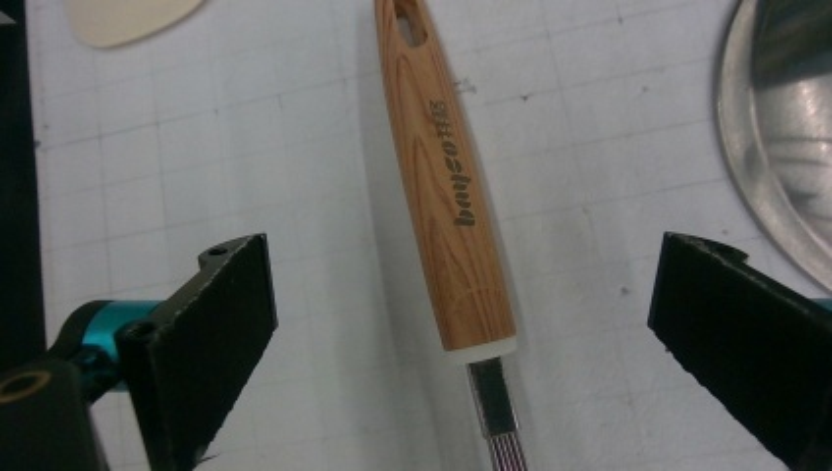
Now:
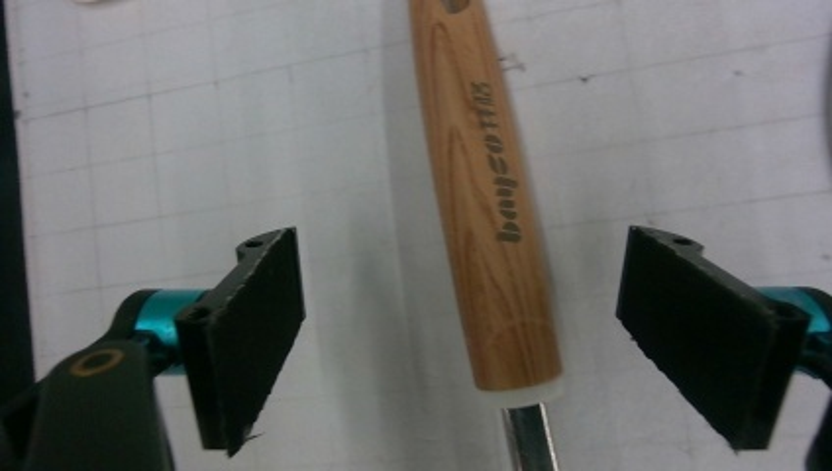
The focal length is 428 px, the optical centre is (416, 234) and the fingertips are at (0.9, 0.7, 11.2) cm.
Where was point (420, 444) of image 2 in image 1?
[402, 414]
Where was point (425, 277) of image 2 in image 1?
[401, 265]
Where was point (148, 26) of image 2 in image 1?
[156, 65]
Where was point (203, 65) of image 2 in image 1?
[204, 96]
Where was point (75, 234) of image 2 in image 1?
[88, 246]
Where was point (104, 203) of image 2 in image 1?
[116, 217]
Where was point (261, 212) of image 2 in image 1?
[257, 218]
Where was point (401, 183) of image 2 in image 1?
[377, 188]
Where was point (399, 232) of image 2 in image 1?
[377, 229]
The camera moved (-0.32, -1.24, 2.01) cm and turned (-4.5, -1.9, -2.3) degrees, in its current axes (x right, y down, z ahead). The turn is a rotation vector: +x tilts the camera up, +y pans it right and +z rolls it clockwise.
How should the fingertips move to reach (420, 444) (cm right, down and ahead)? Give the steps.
Match in image 1: (402, 414)
Lens distortion: small
Corrected for the turn = (402, 414) rotated by (4.5, 1.9, 2.3) degrees = (410, 375)
Parallax in y = 375 - 444 = -69 px
Pixels from centre = 375 - 234 = 141 px
Depth = (focal length × move down - pixels from centre × move ahead) / parallax = (428 × (-1.24) - 141 × 2.01) / (-69) = (-530.72 - 283.41) / (-69) = -814.13 / (-69) = 11.8 cm
Right of the camera = (x - centre x) × depth / focal length = (420 - 416) × 11.8 / 428 = 0.1 cm
Down from the camera = (y - centre y) × depth / focal length = (444 - 234) × 11.8 / 428 = 5.8 cm
From the fingertips = (right, down, depth) - fingertips = (0.1, 5.8, 11.8) - (0.9, 0.7, 11.2) = (-0.8, 5.1, 0.6) cm
Between the fingers? no
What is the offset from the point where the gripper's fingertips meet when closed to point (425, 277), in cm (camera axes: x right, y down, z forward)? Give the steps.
Match in image 1: (401, 265)
Lens distortion: small
Corrected for the turn = (401, 265) rotated by (4.5, 1.9, 2.3) degrees = (415, 231)
Parallax in y = 231 - 277 = -46 px
Pixels from centre = 231 - 234 = -3 px
Depth = (focal length × move down - pixels from centre × move ahead) / parallax = (428 × (-1.24) - (-3) × 2.01) / (-46) = (-530.72 - (-6.03)) / (-46) = -524.69 / (-46) = 11.4 cm
Right of the camera = (x - centre x) × depth / focal length = (425 - 416) × 11.4 / 428 = 0.2 cm
Down from the camera = (y - centre y) × depth / focal length = (277 - 234) × 11.4 / 428 = 1.1 cm
From the fingertips = (right, down, depth) - fingertips = (0.2, 1.1, 11.4) - (0.9, 0.7, 11.2) = (-0.7, 0.4, 0.2) cm
Between the fingers? yes
